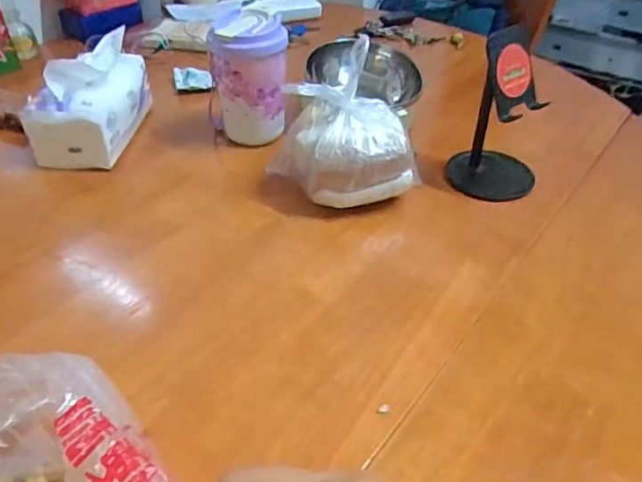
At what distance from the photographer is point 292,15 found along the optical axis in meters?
0.99

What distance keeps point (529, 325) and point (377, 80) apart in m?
0.39

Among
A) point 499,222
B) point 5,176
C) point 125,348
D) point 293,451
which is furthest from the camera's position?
point 5,176

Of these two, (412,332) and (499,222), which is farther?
(499,222)

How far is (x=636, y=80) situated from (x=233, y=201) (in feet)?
8.11

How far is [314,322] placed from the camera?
1.454 ft

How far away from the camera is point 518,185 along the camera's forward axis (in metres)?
0.61

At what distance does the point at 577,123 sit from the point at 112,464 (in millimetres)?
689

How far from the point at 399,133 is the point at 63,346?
0.36 m

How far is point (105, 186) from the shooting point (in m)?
0.60

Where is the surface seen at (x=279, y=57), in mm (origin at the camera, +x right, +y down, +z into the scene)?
(-47, -208, 617)

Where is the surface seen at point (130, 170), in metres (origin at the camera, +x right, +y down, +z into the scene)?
(-0.224, -0.082, 0.632)

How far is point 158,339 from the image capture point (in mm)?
424

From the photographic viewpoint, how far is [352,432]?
37.0 cm

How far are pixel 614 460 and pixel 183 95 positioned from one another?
27.93 inches

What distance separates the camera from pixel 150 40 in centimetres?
91.2

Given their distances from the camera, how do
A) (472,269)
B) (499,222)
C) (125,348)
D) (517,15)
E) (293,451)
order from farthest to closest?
1. (517,15)
2. (499,222)
3. (472,269)
4. (125,348)
5. (293,451)

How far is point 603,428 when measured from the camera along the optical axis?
0.38 metres

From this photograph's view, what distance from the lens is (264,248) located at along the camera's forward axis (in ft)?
1.71

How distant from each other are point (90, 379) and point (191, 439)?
9.1cm

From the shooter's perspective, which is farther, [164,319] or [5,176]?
[5,176]

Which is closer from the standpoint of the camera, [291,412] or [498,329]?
[291,412]

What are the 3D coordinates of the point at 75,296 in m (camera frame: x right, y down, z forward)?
(-0.213, 0.048, 0.463)
